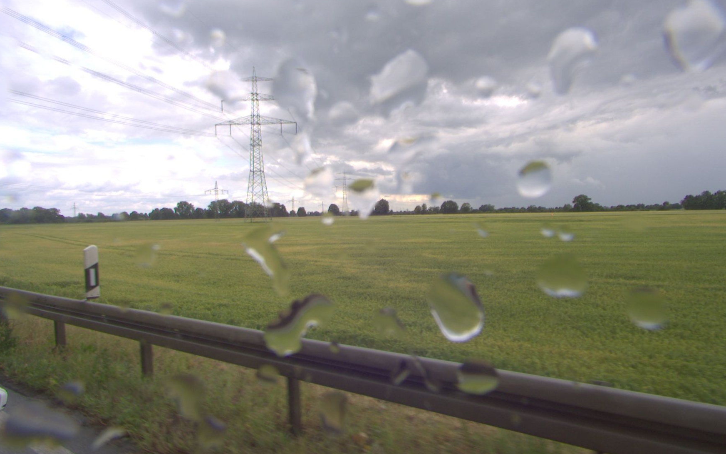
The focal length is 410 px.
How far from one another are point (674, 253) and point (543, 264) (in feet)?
39.9

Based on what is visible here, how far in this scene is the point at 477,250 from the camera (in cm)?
3236

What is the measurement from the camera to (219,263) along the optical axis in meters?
25.2

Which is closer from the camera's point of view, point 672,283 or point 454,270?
point 672,283

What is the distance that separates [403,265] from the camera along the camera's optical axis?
23.5 meters

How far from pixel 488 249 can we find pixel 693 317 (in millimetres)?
22337

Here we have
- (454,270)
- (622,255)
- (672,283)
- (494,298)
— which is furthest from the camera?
(622,255)

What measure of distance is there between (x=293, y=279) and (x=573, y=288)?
38.0 ft

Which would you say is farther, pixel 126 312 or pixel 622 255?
pixel 622 255

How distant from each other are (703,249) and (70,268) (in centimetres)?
4300

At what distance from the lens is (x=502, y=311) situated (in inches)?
471

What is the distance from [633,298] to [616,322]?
443 centimetres

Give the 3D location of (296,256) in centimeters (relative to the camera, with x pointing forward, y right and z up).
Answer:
(2946, -482, -203)

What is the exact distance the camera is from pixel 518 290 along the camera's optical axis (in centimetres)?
1528

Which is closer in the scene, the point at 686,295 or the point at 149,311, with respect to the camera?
the point at 149,311

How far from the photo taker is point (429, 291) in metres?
15.2

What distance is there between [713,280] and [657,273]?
2.43 m

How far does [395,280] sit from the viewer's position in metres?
18.2

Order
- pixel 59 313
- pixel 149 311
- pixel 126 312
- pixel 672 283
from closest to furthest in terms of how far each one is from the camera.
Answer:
pixel 59 313 → pixel 149 311 → pixel 126 312 → pixel 672 283

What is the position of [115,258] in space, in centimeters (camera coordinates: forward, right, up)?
(2890, -1740, -216)

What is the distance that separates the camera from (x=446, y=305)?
1301cm

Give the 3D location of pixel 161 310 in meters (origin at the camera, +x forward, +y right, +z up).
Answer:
(10.66, -5.24, -2.09)

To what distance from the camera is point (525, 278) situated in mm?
18439
